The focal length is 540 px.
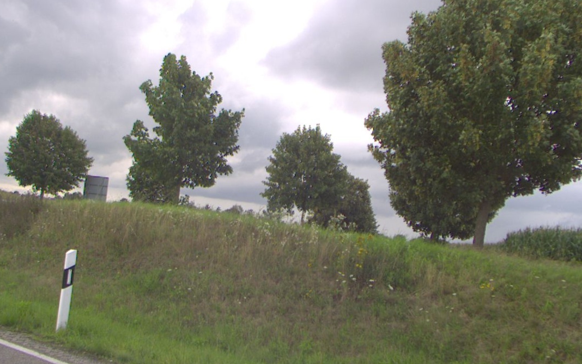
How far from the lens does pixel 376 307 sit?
7771 millimetres

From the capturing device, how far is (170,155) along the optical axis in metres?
19.1

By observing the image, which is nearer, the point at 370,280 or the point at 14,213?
the point at 370,280

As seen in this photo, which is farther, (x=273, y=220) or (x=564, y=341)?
(x=273, y=220)

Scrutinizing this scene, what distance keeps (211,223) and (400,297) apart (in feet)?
16.6

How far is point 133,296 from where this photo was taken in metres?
8.88

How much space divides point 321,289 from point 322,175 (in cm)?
3331

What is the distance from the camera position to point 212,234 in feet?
35.6

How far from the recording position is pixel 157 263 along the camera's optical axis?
10293mm

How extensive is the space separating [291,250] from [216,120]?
1242 cm

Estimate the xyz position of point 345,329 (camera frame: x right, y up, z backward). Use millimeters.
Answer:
(760, -1999, -7468)

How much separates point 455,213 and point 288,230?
88.6 feet

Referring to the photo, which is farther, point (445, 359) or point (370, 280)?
point (370, 280)

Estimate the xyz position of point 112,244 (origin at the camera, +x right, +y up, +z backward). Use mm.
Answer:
(-3831, -1297, -11266)

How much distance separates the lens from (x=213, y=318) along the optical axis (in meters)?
8.24

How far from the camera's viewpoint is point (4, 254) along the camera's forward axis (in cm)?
1162

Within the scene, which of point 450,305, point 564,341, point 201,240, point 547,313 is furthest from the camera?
point 201,240

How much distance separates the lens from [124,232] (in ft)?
37.4

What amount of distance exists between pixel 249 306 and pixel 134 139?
1222 centimetres

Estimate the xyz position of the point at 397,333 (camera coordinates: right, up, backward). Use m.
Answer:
(1.42, -1.95, -7.16)

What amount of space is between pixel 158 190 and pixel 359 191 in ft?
101

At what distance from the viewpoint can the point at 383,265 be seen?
8465 millimetres

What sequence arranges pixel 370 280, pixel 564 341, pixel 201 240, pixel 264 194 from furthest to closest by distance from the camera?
pixel 264 194 → pixel 201 240 → pixel 370 280 → pixel 564 341
